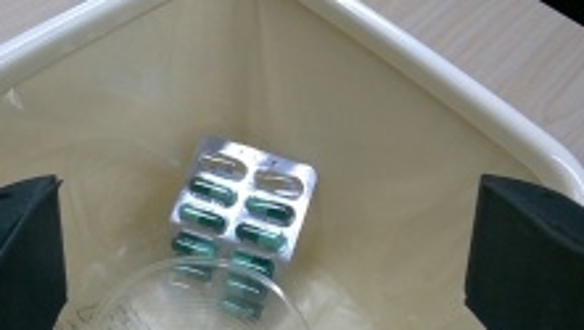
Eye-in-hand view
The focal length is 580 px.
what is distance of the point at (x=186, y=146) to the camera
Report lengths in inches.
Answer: 10.3 inches.
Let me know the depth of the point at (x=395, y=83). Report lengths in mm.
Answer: 204 millimeters.
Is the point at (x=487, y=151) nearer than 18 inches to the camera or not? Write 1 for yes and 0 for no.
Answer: 1
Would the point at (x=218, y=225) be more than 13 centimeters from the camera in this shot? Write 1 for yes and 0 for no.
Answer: 1
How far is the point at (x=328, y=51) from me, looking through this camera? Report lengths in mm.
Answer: 214 millimeters.
